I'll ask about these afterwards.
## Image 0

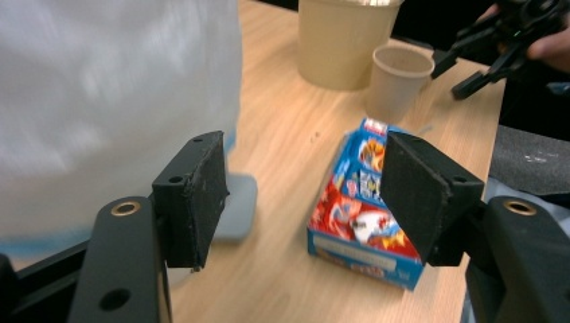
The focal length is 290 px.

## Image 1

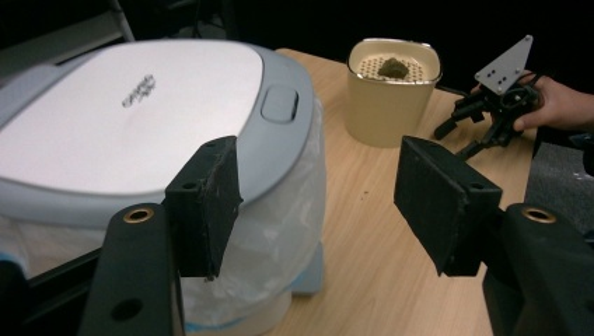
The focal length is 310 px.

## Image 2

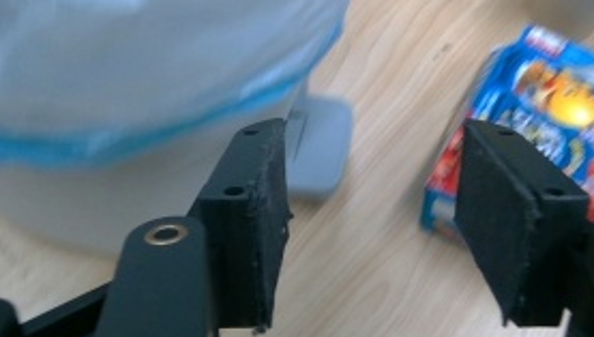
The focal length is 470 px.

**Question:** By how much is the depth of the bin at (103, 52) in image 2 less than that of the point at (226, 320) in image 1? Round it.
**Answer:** 8 cm

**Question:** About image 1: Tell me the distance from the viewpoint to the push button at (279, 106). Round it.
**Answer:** Roughly 19 cm

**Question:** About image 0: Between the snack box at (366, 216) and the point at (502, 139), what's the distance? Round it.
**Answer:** Roughly 147 cm

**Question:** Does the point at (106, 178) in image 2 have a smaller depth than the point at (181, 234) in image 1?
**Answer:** No

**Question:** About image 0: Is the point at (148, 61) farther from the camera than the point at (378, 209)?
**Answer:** No

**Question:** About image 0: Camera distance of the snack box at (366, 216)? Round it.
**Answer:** Roughly 25 cm

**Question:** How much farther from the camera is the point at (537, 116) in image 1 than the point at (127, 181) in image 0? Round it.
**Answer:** 33 cm

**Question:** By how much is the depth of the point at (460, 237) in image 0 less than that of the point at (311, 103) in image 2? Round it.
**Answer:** 20 cm

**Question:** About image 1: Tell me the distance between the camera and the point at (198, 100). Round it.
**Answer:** Roughly 20 cm

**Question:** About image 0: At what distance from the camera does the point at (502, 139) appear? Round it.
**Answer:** Roughly 136 cm

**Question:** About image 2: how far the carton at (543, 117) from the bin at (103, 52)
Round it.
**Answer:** Roughly 27 cm

